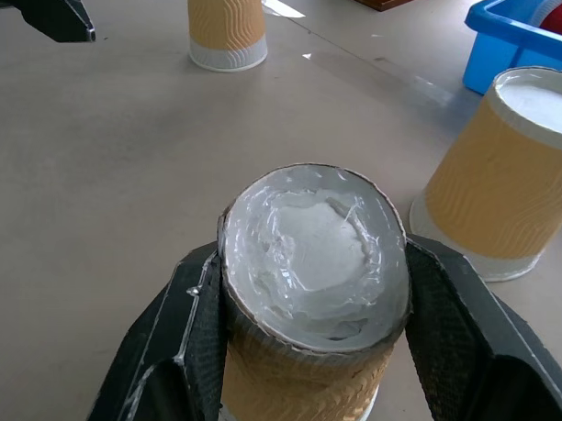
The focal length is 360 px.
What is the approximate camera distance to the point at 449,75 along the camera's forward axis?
0.323m

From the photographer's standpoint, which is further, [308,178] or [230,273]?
[308,178]

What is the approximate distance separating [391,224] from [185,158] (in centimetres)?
18.1

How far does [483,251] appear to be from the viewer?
0.188 m

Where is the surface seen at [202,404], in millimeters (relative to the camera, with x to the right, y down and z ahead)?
(-15, 36, 67)

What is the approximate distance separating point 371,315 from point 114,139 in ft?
0.776

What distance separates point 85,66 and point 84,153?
118 mm

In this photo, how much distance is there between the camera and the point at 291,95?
11.67 inches

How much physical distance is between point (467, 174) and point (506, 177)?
1.9 centimetres

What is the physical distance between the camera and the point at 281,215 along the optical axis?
99mm

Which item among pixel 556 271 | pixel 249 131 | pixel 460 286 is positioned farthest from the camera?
pixel 249 131

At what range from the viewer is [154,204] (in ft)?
0.721

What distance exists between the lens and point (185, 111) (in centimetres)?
28.1

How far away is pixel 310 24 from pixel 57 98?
0.254 m

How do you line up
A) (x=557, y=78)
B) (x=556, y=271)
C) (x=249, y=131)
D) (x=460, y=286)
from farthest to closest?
(x=249, y=131) > (x=556, y=271) > (x=557, y=78) > (x=460, y=286)

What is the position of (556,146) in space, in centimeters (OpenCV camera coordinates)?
(11.2, -2.6, 14.6)

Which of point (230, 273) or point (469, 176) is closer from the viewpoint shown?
point (230, 273)

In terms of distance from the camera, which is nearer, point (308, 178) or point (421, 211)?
point (308, 178)

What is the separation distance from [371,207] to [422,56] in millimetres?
303

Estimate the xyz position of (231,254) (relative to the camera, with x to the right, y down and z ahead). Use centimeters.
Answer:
(-1.2, 1.1, 8.7)

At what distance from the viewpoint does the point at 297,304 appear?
8.2 centimetres

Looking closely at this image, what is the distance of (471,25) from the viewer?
27.4 centimetres

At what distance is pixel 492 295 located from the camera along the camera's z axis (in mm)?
67
